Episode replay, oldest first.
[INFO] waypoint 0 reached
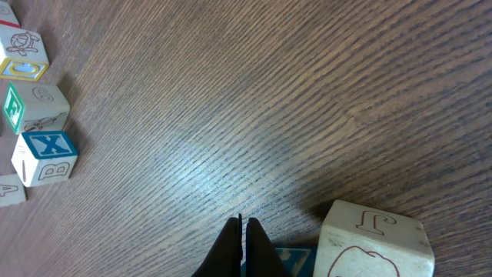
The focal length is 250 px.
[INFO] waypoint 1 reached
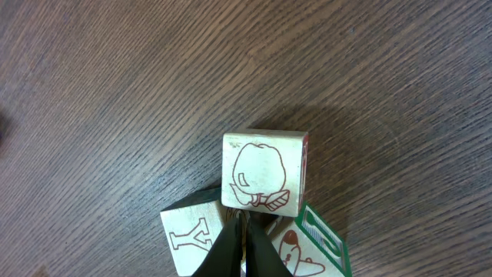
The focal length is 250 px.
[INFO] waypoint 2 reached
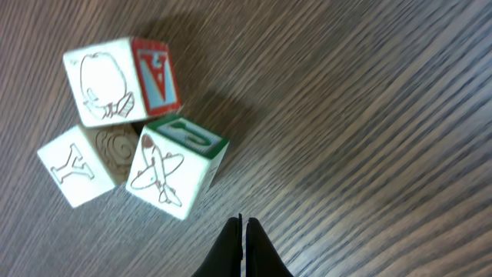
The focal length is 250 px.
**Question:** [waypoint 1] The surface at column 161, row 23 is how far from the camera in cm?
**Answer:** ~13.4 centimeters

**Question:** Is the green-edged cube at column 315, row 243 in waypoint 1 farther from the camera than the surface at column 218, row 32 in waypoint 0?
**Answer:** no

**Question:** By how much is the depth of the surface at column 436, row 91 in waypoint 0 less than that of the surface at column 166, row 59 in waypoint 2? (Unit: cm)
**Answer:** 2.6 centimeters

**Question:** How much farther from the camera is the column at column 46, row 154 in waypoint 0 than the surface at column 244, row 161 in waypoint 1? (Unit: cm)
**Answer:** 8.7 centimeters

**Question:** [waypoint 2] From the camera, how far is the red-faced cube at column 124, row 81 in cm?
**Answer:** ~9.1 centimeters

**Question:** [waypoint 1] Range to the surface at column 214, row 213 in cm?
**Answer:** ~10.0 centimeters

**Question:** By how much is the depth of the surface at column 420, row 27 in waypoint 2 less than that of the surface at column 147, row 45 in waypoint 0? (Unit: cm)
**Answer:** 5.8 centimeters

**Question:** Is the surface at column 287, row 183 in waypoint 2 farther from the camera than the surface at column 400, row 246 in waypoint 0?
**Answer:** yes

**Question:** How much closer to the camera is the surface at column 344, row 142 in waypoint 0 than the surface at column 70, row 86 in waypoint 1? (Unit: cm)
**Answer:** 5.7 centimeters

